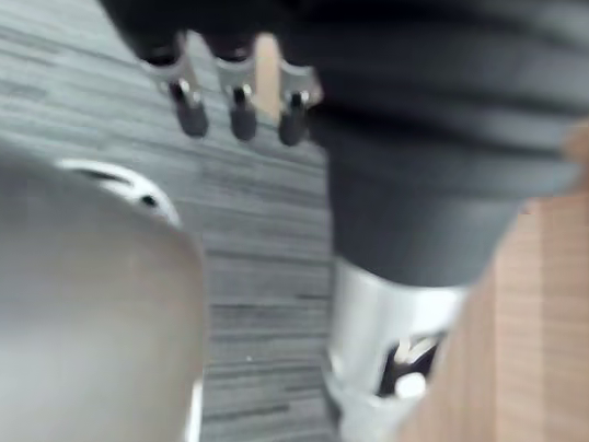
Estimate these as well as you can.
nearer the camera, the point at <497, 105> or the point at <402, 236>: The point at <497, 105>
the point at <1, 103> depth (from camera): 47.5 cm
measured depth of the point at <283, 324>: 64.4 cm
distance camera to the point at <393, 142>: 6.4 cm
